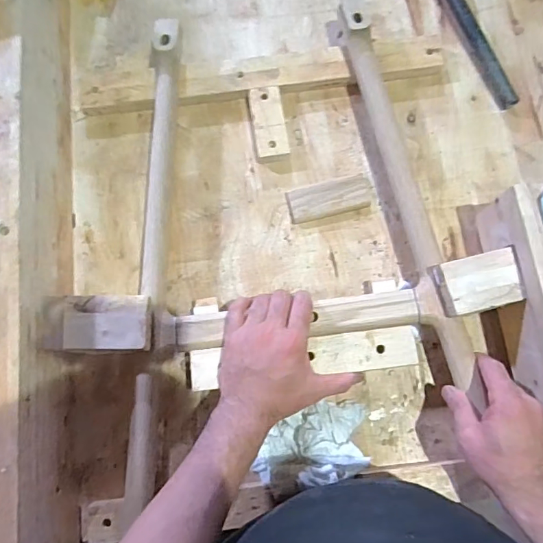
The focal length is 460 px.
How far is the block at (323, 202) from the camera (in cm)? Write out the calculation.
Edges: (288, 209), (371, 188)
Physical span: about 11.1 cm
Apparent span = sqrt((371 - 288)^2 + (209 - 188)^2) = 86 px
Distance = focal length * physical span / apparent span = 460 * 11.1 / 86 = 59.4 cm
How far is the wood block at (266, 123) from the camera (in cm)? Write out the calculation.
Edges: (262, 87), (274, 157)
Physical span: about 9.5 cm
Apparent span = sqrt((274 - 262)^2 + (157 - 87)^2) = 71 px
Distance = focal length * physical span / apparent span = 460 * 9.5 / 71 = 61.5 cm
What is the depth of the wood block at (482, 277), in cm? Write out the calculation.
Edges: (438, 293), (520, 272)
Physical span: about 9.2 cm
Apparent span = sqrt((520 - 438)^2 + (293 - 272)^2) = 85 px
Distance = focal length * physical span / apparent span = 460 * 9.2 / 85 = 49.8 cm
